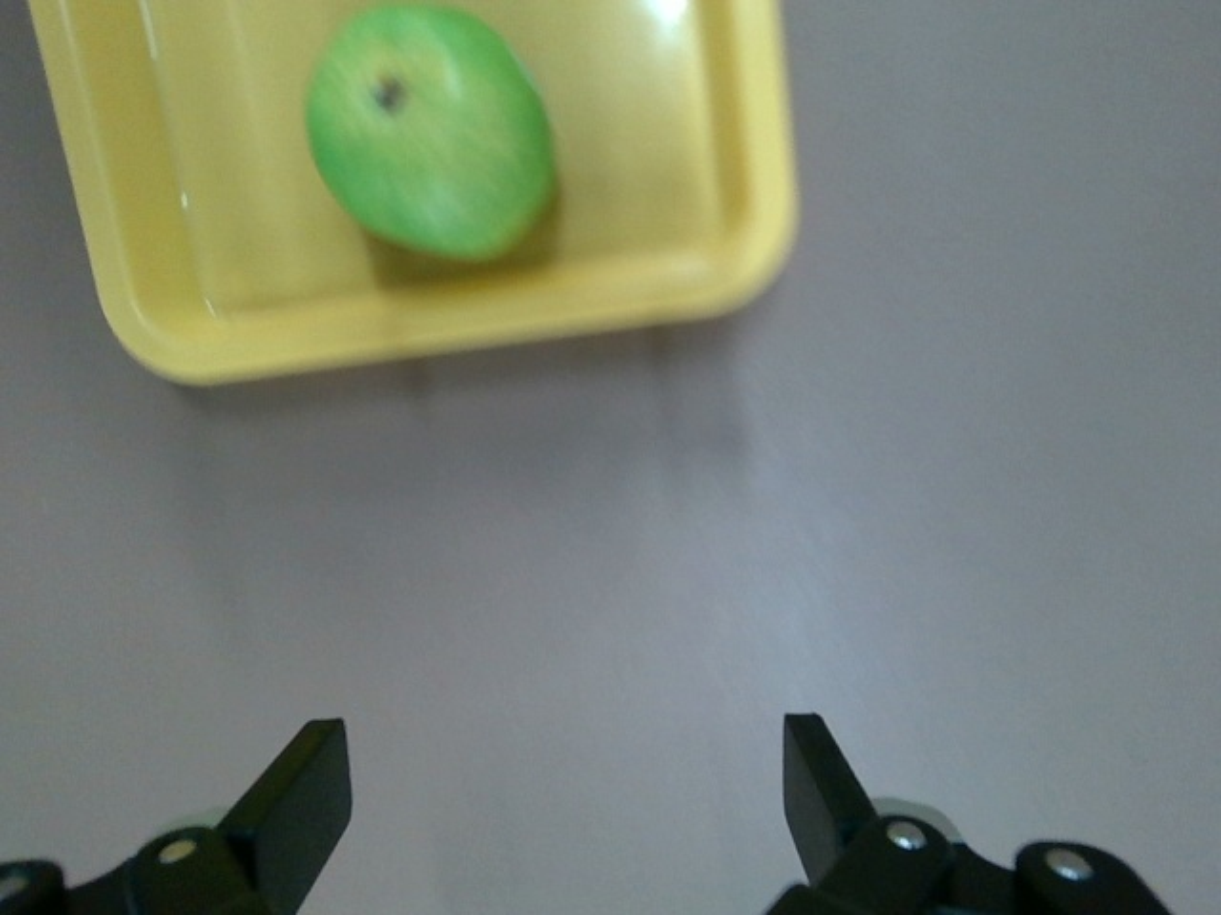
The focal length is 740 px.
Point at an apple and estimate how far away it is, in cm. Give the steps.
Position in the image: (426, 115)
Opposite edges: (350, 214), (511, 52)
Size in the image = sqrt((511 - 350)^2 + (214 - 52)^2) = 228 px
Real size ≈ 7.3 cm
Distance from the camera = focal length * real size / size in the image = 740 * 7.3 / 228 = 23.7 cm
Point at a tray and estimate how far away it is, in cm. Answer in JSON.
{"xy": [235, 275], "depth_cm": 30.3}
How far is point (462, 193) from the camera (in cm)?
23.2
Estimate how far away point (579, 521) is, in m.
0.307
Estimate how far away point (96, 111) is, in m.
0.276
